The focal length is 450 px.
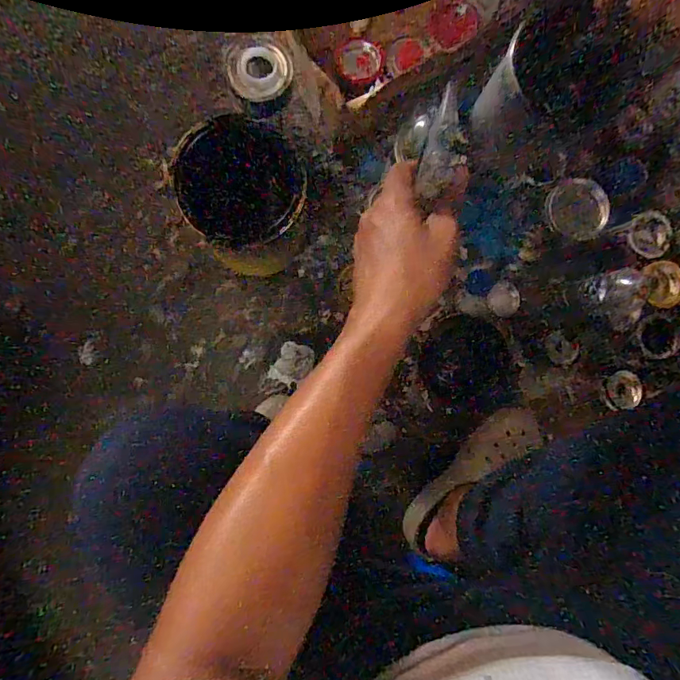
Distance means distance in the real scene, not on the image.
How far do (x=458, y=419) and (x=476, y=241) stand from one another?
0.297 m

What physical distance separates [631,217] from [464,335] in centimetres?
30.8

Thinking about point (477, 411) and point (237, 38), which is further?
point (477, 411)

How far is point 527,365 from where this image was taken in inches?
29.02

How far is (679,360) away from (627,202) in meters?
0.255

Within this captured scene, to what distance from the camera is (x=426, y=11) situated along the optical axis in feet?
2.149

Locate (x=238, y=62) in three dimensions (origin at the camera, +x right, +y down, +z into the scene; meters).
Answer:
(-0.123, -0.339, 0.551)

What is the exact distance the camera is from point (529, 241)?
0.729 m

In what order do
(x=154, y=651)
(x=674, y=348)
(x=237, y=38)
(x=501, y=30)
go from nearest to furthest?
1. (x=154, y=651)
2. (x=237, y=38)
3. (x=501, y=30)
4. (x=674, y=348)

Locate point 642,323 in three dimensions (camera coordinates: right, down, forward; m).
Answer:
(0.482, -0.026, 0.721)

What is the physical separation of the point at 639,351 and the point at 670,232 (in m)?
0.191

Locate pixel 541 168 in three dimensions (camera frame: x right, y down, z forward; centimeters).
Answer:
(31.1, -26.5, 69.9)

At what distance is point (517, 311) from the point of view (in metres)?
0.748

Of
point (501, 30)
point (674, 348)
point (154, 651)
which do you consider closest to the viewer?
point (154, 651)

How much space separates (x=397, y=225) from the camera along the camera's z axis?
1.079 ft

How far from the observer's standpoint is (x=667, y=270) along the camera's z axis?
717 mm

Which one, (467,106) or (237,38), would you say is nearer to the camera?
(237,38)

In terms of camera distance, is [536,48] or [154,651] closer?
[154,651]

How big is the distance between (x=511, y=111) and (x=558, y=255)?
234 millimetres

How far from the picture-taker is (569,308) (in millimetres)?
714

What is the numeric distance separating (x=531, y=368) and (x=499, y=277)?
157 mm

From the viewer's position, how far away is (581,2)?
25.13 inches

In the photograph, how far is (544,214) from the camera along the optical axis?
2.341 feet
